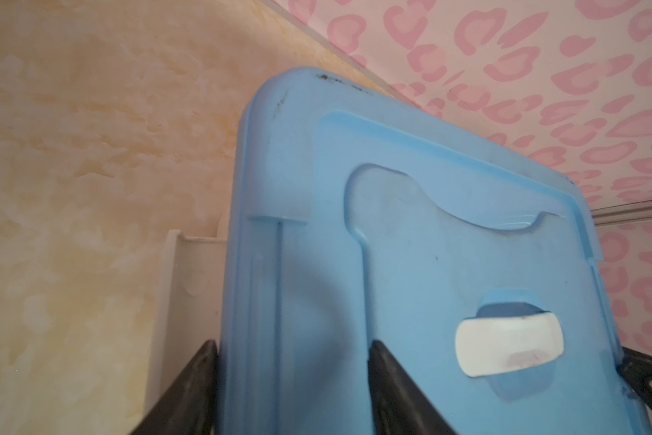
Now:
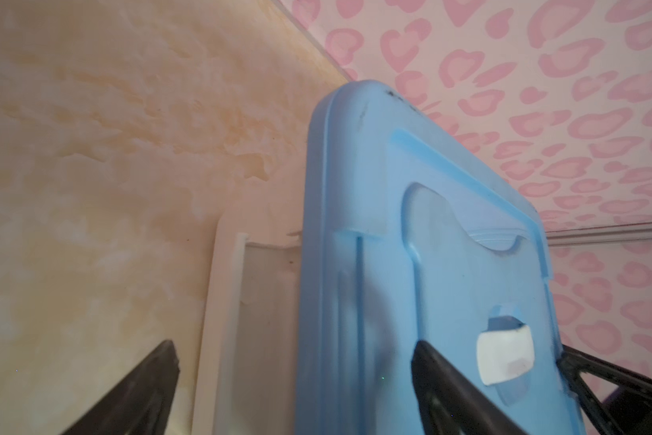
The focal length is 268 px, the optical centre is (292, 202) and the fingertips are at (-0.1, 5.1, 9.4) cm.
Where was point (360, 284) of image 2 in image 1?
[279, 269]
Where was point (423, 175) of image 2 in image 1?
[382, 155]
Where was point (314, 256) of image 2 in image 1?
[232, 243]
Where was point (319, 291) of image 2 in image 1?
[231, 272]
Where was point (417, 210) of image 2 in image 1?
[363, 192]
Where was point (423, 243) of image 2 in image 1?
[372, 225]
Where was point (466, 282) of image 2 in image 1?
[439, 261]
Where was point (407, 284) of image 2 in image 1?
[356, 269]
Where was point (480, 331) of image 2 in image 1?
[464, 318]
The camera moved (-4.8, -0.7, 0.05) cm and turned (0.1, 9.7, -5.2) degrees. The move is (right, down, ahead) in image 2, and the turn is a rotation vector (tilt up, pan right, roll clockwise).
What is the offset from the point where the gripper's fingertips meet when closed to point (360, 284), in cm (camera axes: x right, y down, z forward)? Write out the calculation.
In image 1: (279, 269)
Lens distortion: small
Corrected for the turn = (279, 269) rotated by (-0.1, -9.7, 5.2) degrees = (226, 268)
Disparity in x = 226 - 360 = -134 px
Pixels from centre = 226 - 292 = -66 px
Depth = (focal length × move right - pixels from centre × move ahead) / disparity = (268 × (-4.8) - (-66) × 0.05) / (-134) = (-1286.4 - (-3.3)) / (-134) = -1283.1 / (-134) = 9.6 cm
Right of the camera ≈ 2.5 cm
Down from the camera ≈ 2.8 cm
Offset = (right, down, depth) - fingertips = (2.5, 2.8, 9.6) - (-0.1, 5.1, 9.4) = (2.6, -2.3, 0.2) cm
Would the fingertips close on that exact spot? no
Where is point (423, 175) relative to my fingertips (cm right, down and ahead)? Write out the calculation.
In image 1: (382, 155)
Lens distortion: small
Corrected for the turn = (382, 155) rotated by (-0.1, -9.7, 5.2) degrees = (337, 163)
Disparity in x = 337 - 423 = -86 px
Pixels from centre = 337 - 292 = 45 px
Depth = (focal length × move right - pixels from centre × move ahead) / disparity = (268 × (-4.8) - 45 × 0.05) / (-86) = (-1286.4 - 2.25) / (-86) = -1288.65 / (-86) = 15.0 cm
Right of the camera = (x - centre x) × depth / focal length = (423 - 292) × 15.0 / 268 = 7.3 cm
Down from the camera = (y - centre y) × depth / focal length = (175 - 202) × 15.0 / 268 = -1.5 cm
Offset = (right, down, depth) - fingertips = (7.3, -1.5, 15.0) - (-0.1, 5.1, 9.4) = (7.4, -6.6, 5.6) cm
Would the fingertips close on that exact spot? no
